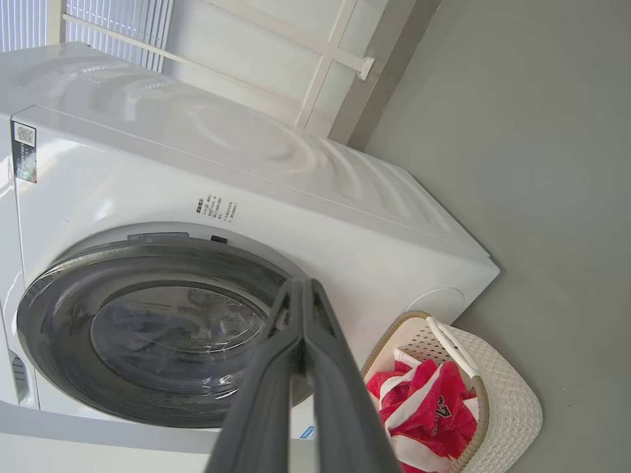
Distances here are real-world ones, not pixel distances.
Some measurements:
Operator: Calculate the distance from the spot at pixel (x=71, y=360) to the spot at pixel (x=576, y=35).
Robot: 0.959 m
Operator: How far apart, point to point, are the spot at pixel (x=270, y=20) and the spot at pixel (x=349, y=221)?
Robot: 0.986 m
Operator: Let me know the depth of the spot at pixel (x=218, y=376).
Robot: 0.607 m
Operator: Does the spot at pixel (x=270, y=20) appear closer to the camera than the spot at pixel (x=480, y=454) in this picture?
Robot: No
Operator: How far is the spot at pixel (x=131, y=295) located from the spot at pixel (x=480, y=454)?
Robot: 0.489 m
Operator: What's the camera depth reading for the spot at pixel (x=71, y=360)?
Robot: 0.456 m
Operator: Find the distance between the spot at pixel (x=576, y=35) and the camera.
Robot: 0.555 m
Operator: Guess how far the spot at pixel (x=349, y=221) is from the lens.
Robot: 0.439 m
